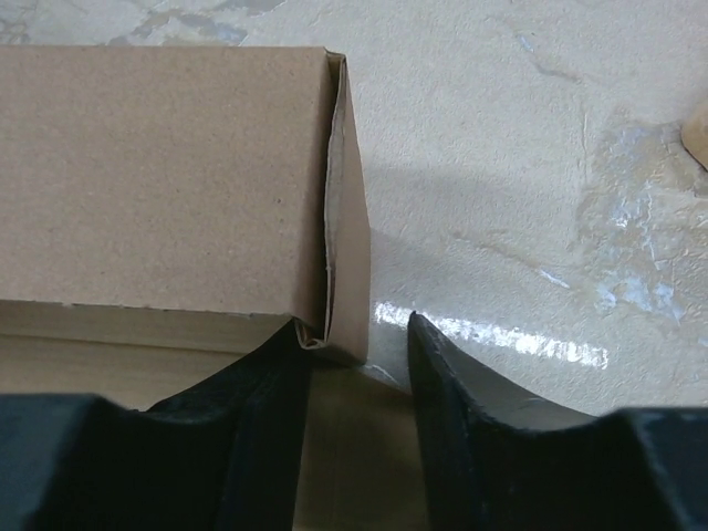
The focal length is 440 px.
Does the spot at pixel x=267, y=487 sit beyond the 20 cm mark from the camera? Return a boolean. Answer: false
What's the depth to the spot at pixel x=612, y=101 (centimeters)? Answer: 16.9
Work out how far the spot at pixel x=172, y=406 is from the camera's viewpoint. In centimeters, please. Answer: 7.3
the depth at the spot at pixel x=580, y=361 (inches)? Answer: 5.8
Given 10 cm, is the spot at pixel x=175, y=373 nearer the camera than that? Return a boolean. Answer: false
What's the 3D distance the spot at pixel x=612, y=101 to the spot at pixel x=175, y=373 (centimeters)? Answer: 19.4
